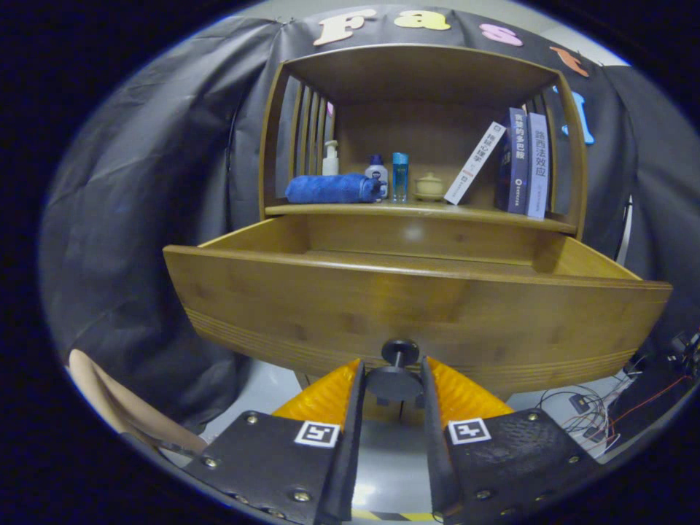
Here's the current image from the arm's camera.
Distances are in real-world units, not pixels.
Point <399, 133> and point <239, 347> sit about 68.3 cm from each other.
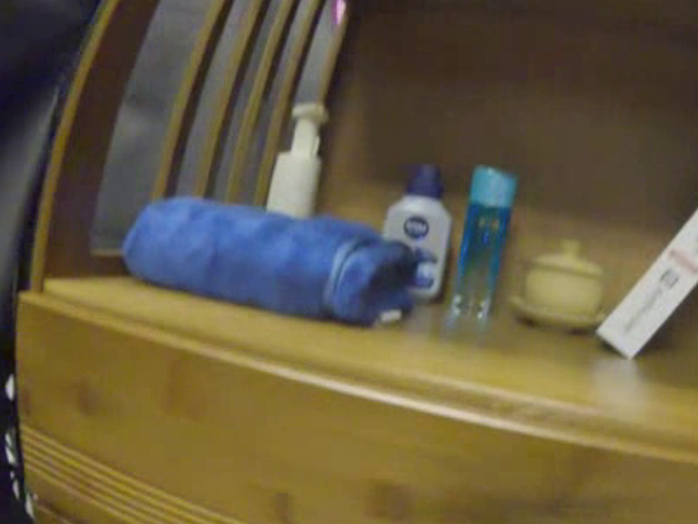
Point <630, 4> and point <691, 65> sit about 10.4 cm from each other.
